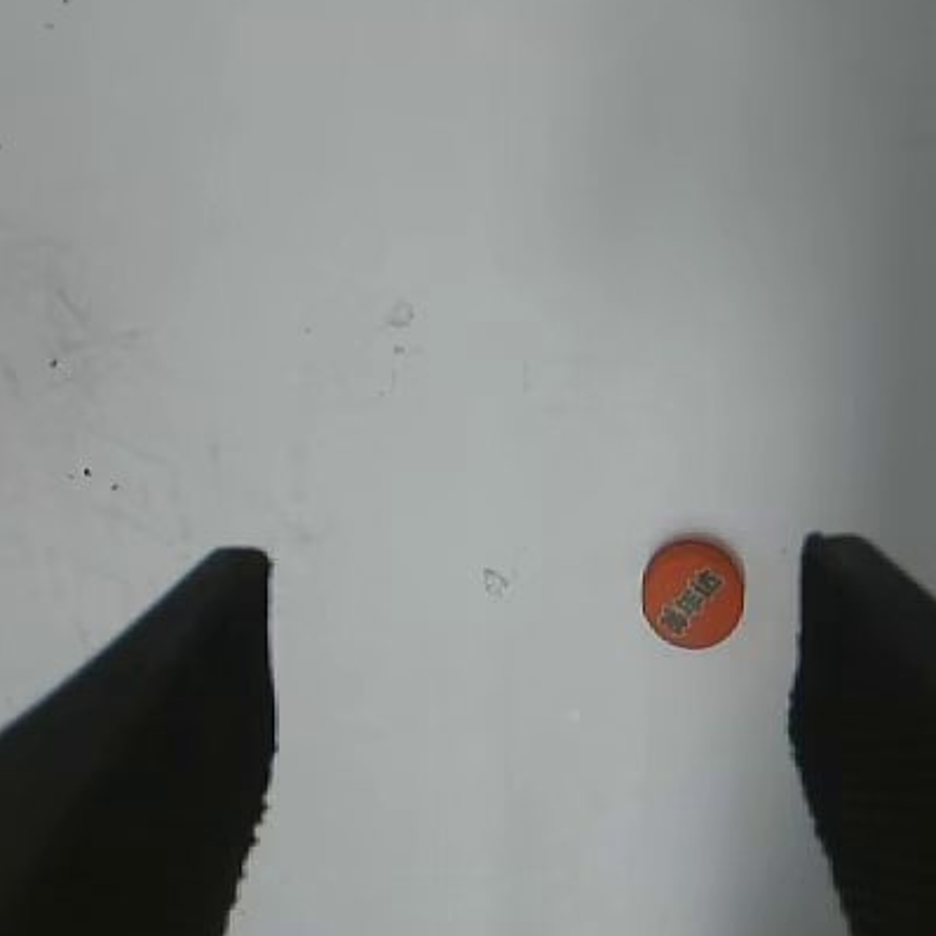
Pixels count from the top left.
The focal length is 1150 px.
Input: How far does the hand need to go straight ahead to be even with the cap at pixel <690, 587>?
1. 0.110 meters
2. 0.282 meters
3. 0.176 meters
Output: 3.
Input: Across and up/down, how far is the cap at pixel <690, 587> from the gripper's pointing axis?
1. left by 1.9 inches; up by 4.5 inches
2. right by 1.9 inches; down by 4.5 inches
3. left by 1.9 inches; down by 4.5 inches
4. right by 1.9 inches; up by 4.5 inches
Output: 2.
